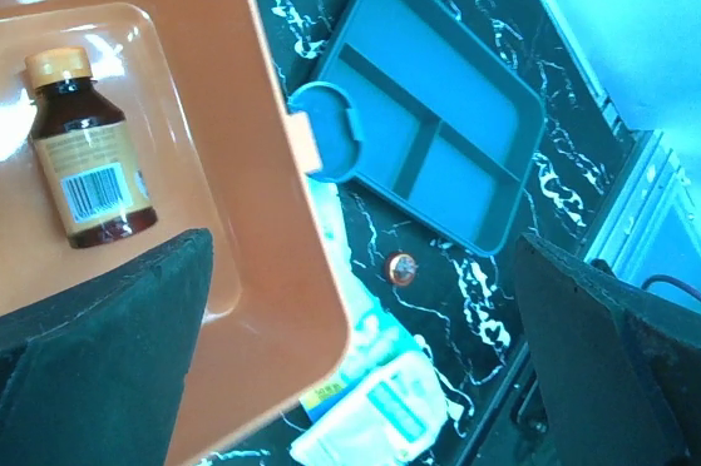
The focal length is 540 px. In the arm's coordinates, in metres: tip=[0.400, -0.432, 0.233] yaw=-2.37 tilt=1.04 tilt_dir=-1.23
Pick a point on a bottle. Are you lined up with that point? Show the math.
Bottle: at (80, 140)
Spot straight below the gripper: (154, 214)
Offset right in the image ≈ -0.045 m
Offset up in the image ≈ 0.038 m
Image right, in the arm's axes = (cos(yaw), sin(yaw)) = (cos(-2.37), sin(-2.37)) = (-0.717, -0.697)
Image up, in the arm's axes = (-sin(yaw), cos(yaw)) = (0.697, -0.717)
Move = offset right * image right + offset up * image up = -0.045 * (-0.717, -0.697) + 0.038 * (0.697, -0.717) = (0.059, 0.004) m
Target = tip + move = (0.400, -0.432) + (0.059, 0.004) = (0.459, -0.428) m
Length of the move = sqrt(0.059^2 + 0.004^2) = 0.059 m
Lined up (within 0.02 m)? 0.059 >= 0.02, so no
